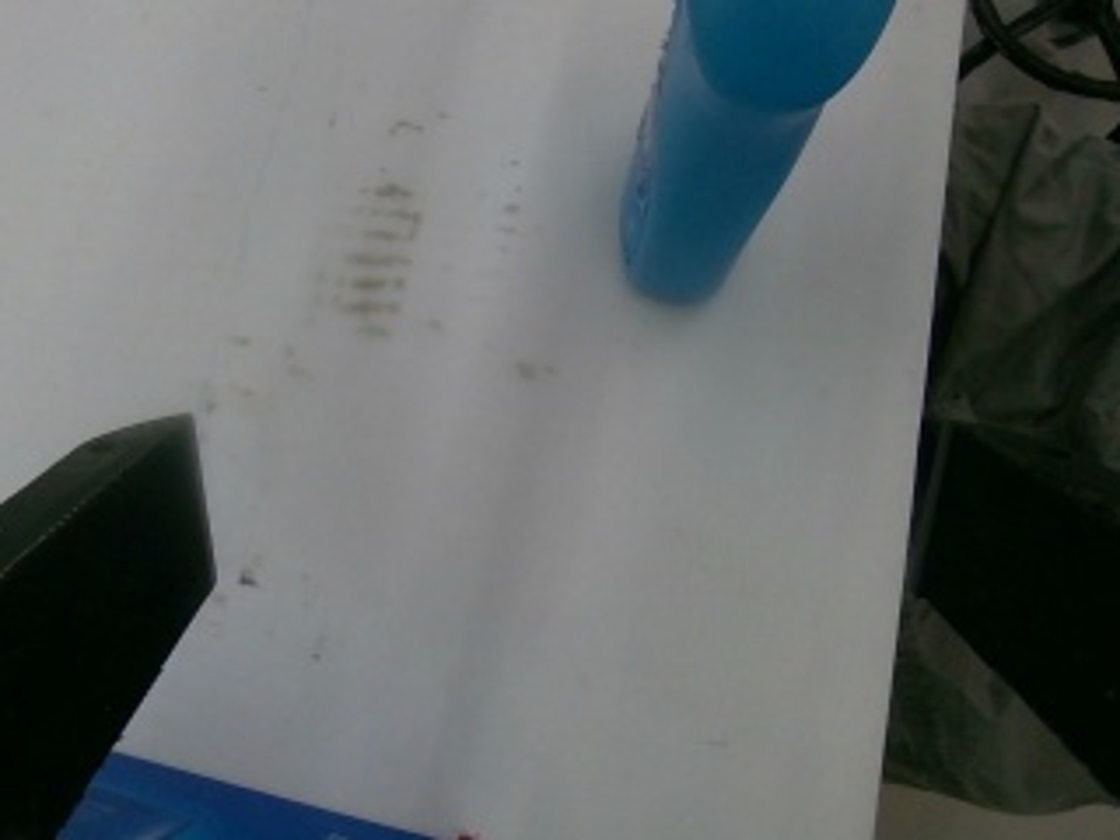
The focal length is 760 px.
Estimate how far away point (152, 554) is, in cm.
8.1
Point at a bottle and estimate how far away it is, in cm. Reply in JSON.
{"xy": [719, 159], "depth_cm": 22.0}
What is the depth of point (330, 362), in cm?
33.0
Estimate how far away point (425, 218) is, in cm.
34.1
